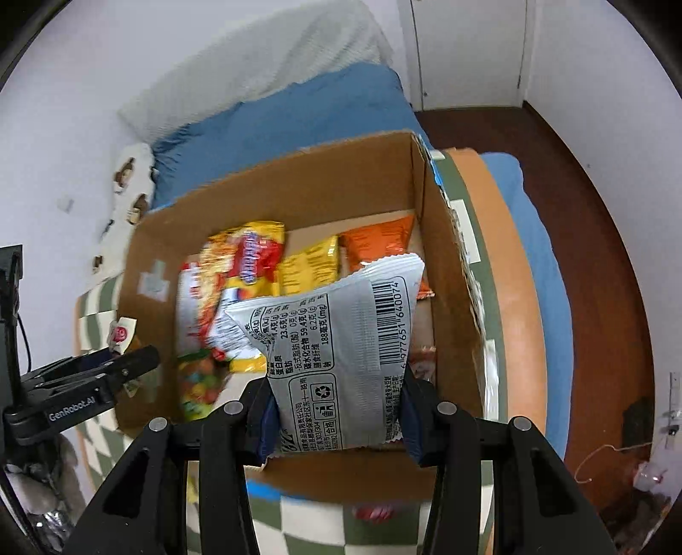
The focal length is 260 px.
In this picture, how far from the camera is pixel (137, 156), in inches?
Approximately 38.8 inches.

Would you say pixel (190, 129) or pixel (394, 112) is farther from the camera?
Pixel (190, 129).

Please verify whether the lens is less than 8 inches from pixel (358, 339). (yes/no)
Yes.

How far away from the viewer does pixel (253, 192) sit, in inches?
Approximately 8.8 inches.

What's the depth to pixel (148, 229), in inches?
Approximately 10.0 inches.

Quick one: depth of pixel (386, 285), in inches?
Approximately 3.5 inches.

